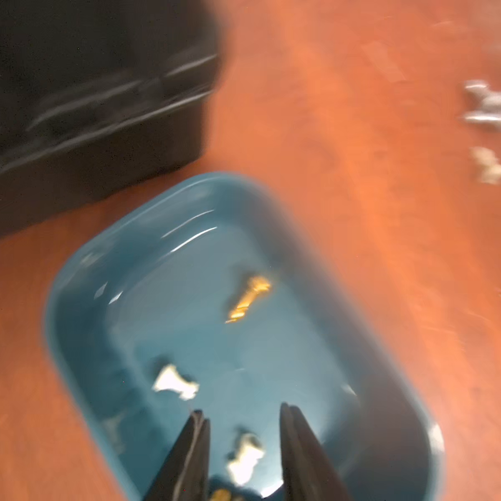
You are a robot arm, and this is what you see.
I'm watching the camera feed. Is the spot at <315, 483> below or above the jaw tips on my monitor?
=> The spot at <315, 483> appears below the jaw tips in the image.
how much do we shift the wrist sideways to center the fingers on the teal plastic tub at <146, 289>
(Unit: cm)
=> Something like 8 cm to the left.
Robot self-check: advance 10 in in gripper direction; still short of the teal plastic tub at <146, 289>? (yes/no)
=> no
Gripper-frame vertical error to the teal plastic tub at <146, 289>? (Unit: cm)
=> Move the gripper 4 cm down.
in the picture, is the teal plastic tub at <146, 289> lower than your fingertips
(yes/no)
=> No.
